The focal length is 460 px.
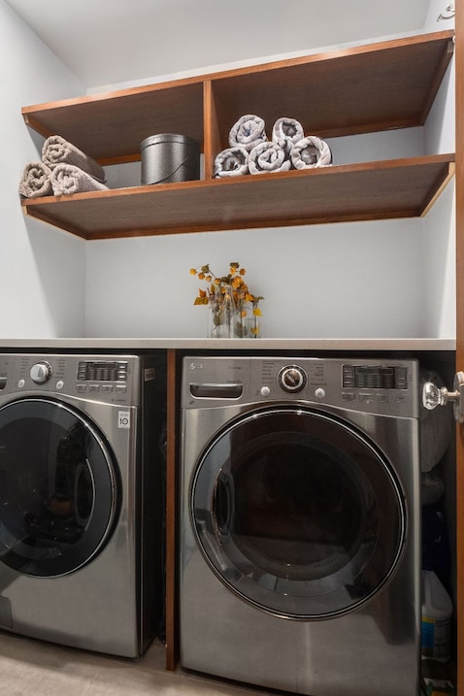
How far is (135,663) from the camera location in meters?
1.50

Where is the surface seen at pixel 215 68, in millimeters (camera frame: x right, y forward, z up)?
(-89, 2300, 1431)

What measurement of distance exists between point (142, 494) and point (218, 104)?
63.0 inches

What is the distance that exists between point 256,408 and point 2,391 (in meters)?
0.93

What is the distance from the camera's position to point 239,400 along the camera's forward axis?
1399mm

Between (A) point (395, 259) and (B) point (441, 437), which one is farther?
(A) point (395, 259)

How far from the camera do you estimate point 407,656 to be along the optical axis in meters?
1.30

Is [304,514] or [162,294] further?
[162,294]

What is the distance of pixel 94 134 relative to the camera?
2.21m

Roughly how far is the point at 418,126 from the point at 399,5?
0.49 meters

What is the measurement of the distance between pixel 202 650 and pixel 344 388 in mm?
927

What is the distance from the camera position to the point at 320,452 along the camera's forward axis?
1.34m

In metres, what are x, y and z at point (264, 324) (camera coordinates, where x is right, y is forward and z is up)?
(0.16, 2.25, 0.12)

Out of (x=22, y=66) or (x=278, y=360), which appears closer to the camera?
(x=278, y=360)

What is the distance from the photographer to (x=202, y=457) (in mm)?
1410

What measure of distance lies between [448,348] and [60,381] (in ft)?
4.00

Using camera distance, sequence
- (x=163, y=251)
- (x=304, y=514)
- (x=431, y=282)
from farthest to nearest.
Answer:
1. (x=163, y=251)
2. (x=431, y=282)
3. (x=304, y=514)

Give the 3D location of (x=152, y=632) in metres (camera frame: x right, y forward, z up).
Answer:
(-0.28, 1.60, -1.00)

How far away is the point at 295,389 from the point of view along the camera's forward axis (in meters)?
1.35

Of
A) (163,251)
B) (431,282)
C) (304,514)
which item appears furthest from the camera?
(163,251)

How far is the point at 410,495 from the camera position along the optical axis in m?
1.29

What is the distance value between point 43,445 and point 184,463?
0.50m

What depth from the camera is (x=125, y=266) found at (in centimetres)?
244
